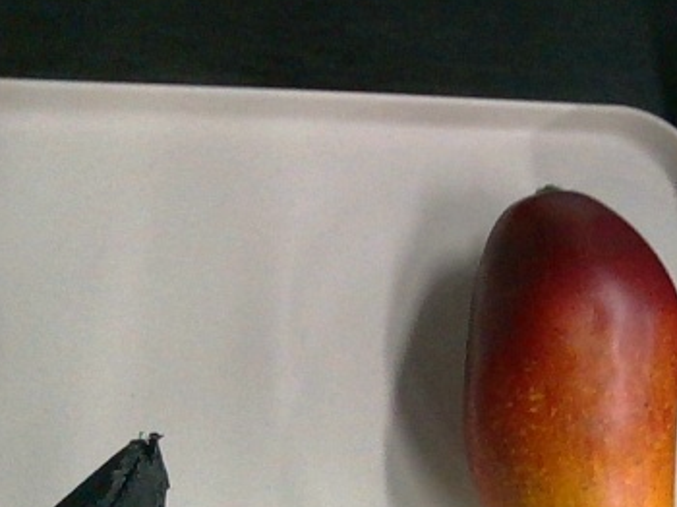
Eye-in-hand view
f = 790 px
(1) Guess how far the point at (107, 219) is from the lens.
(A) 53.2 inches
(B) 24.2 inches
(C) 11.0 inches
(D) 5.0 inches
Solution: (C)
(2) Which lies at a shorter distance from the camera: the point at (337, 349) or the point at (575, 405)?
(A) the point at (337, 349)
(B) the point at (575, 405)
Solution: (B)
(3) Please tell me the depth of the point at (459, 254) as seen from the camera.
(A) 10.8 inches
(B) 7.7 inches
Solution: (A)
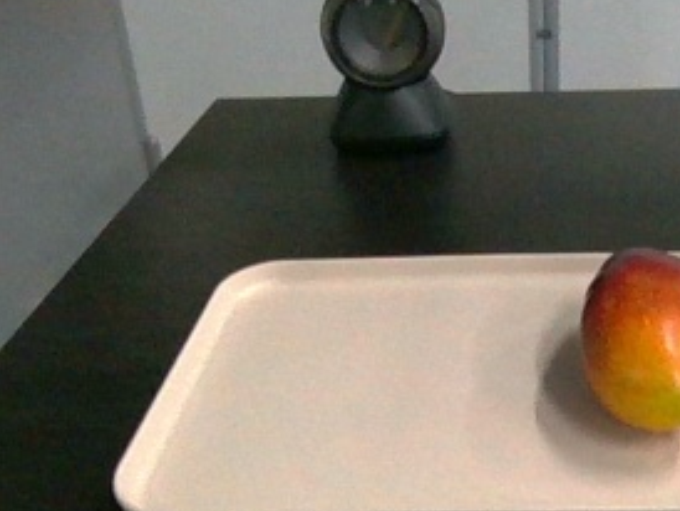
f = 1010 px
(4) Guess how far the point at (343, 102) is from the lens.
(A) 30.9 inches
(B) 21.0 inches
Solution: (A)
(5) Which lies at a shorter distance from the camera: the point at (26, 331) or the point at (606, 460)?
(A) the point at (606, 460)
(B) the point at (26, 331)
Solution: (A)
(6) Please tell me the depth of the point at (256, 336) as seen from the camera.
(A) 33.4 inches
(B) 21.9 inches
Solution: (B)
